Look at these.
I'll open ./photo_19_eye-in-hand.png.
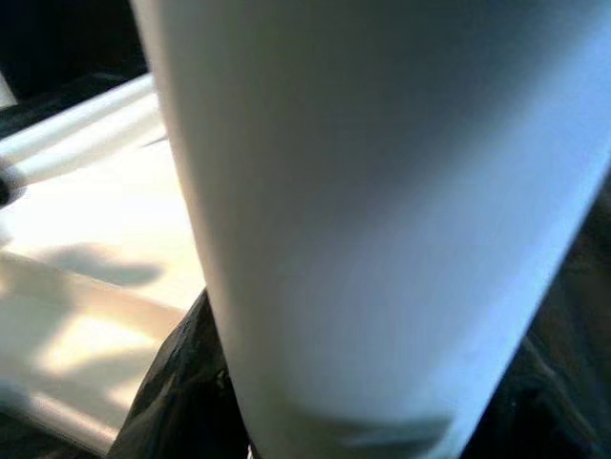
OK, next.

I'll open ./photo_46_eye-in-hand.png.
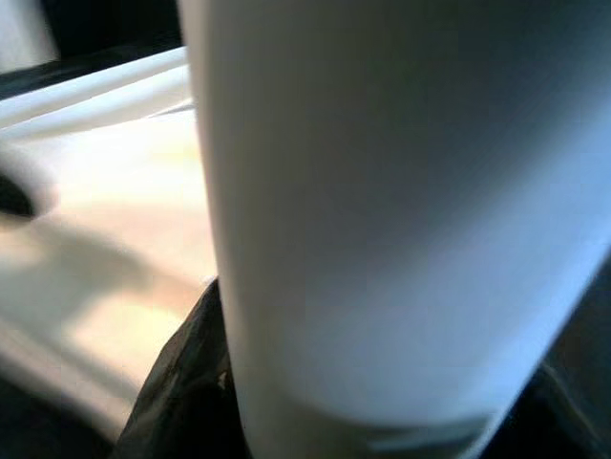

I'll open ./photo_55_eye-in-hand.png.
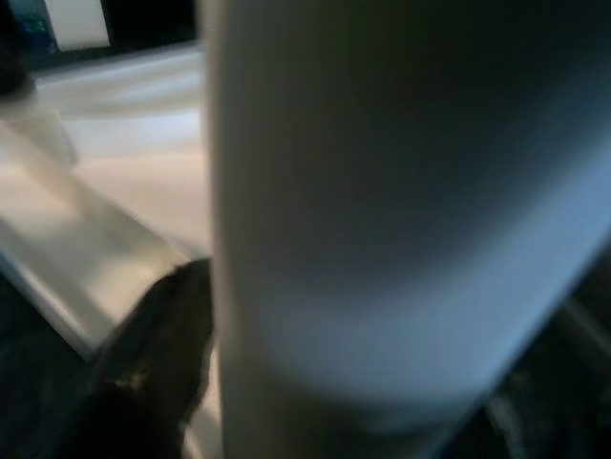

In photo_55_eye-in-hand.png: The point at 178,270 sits 7cm from the camera.
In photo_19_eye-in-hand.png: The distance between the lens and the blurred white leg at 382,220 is 5cm.
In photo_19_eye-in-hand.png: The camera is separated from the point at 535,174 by 5cm.
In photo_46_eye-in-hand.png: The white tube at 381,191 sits 5cm from the camera.
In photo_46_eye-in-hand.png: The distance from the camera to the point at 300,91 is 5cm.
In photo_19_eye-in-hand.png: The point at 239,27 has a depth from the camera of 5cm.
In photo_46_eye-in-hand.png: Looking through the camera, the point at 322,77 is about 5cm away.
